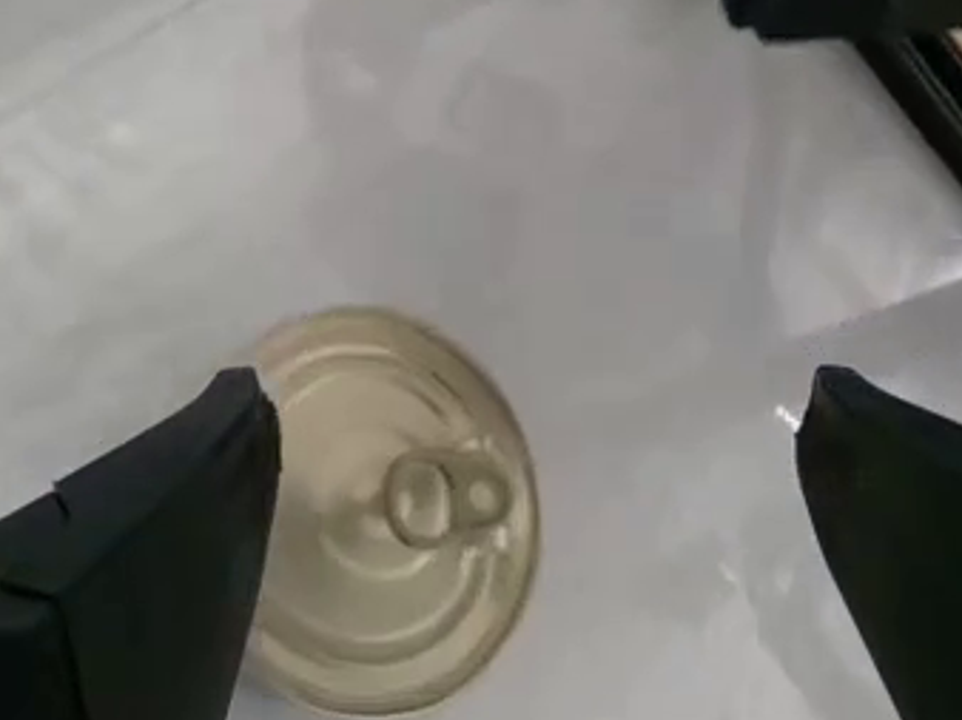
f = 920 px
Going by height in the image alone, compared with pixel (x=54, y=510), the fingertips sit higher.
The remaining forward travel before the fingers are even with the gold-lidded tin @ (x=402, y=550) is 7 cm.
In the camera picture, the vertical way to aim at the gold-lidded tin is down.
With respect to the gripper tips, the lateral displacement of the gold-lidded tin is 2 cm to the left.
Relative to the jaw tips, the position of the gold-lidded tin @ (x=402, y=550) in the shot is lower.
